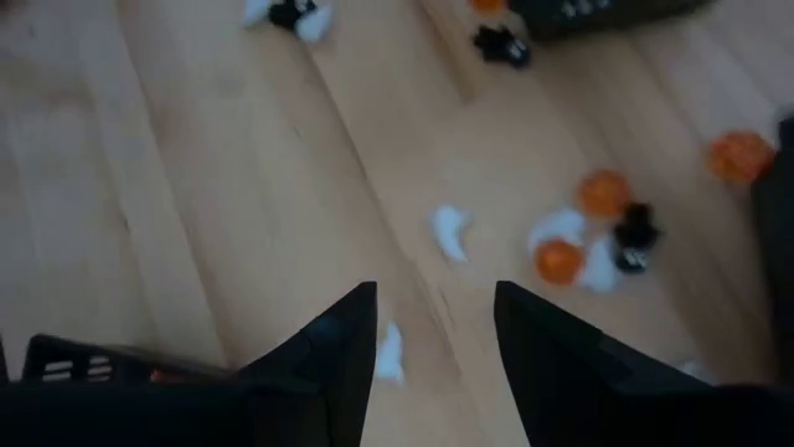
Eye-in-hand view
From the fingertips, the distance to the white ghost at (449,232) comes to 11.7 cm.
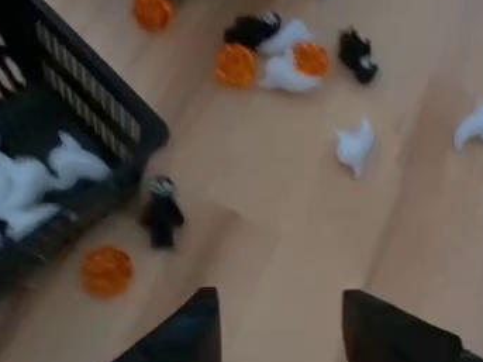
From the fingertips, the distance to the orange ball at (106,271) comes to 12.3 cm.
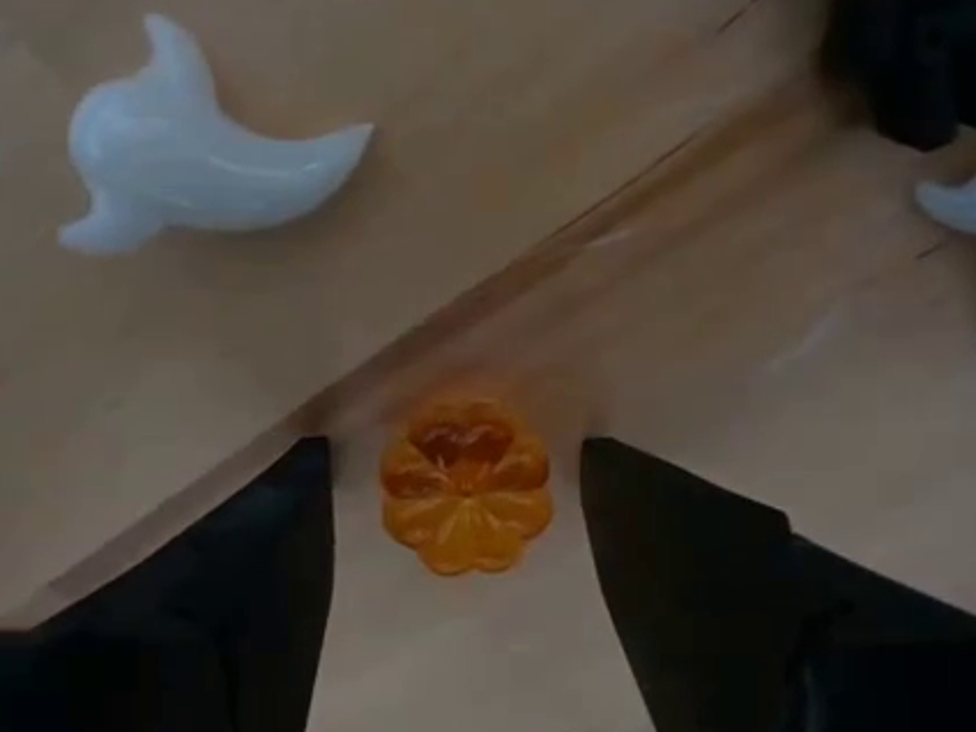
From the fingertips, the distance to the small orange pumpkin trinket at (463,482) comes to 1.0 cm.
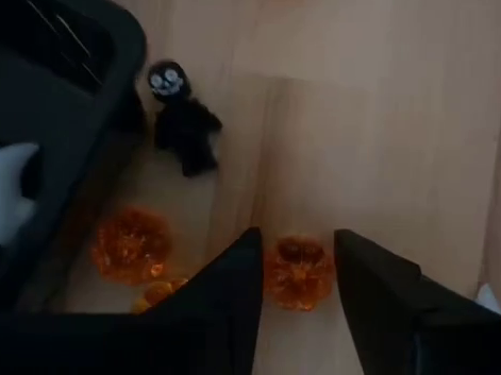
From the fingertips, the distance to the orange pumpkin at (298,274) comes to 1.0 cm.
